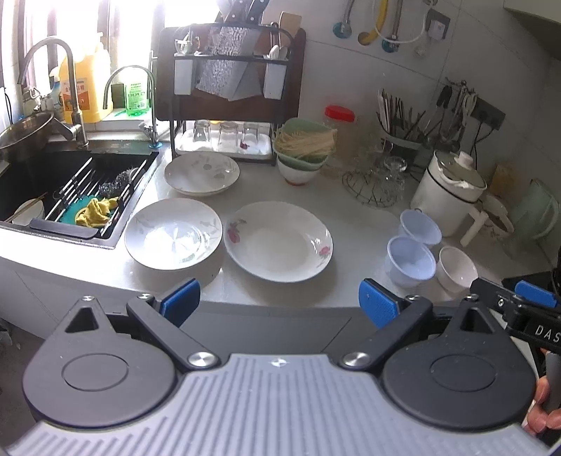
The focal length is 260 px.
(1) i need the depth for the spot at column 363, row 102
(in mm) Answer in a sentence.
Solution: The z-distance from the camera to the spot at column 363, row 102 is 761 mm.
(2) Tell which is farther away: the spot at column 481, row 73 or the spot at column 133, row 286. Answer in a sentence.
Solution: Between the spot at column 481, row 73 and the spot at column 133, row 286, the more distant from the lens is the spot at column 481, row 73.
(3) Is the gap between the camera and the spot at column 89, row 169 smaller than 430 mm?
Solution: No.
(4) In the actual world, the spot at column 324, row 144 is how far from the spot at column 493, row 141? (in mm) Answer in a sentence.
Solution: A straight line from the spot at column 324, row 144 to the spot at column 493, row 141 would be 897 mm long.
